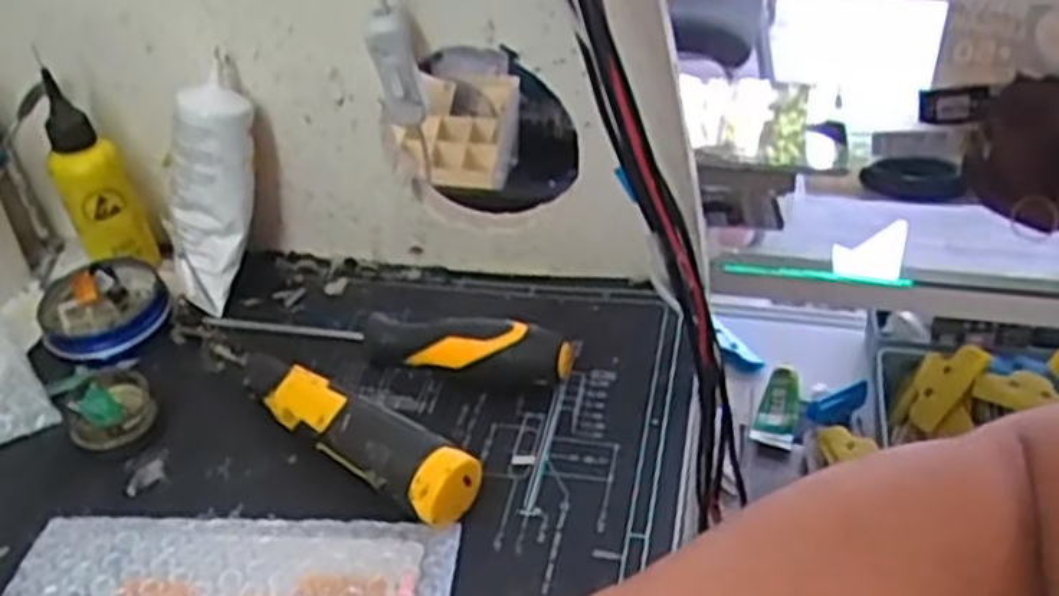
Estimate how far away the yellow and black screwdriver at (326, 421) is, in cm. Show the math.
Edges: (175, 327), (475, 503)
Physical size parallel to the image plane ≈ 15.6 cm
Size in pixels = √((475 - 175)² + (503 - 327)²) = 348 px
Focal length ≈ 1010 px
Depth = focal length × physical size / size in pixels = 1010 × 15.6 / 348 = 45.3 cm
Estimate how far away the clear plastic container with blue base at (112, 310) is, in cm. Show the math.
Edges: (36, 310), (170, 310)
Physical size parallel to the image plane ≈ 6.9 cm
Size in pixels = 170 - 36 = 134 px
Depth = focal length × physical size / size in pixels = 1010 × 6.9 / 134 = 52.0 cm
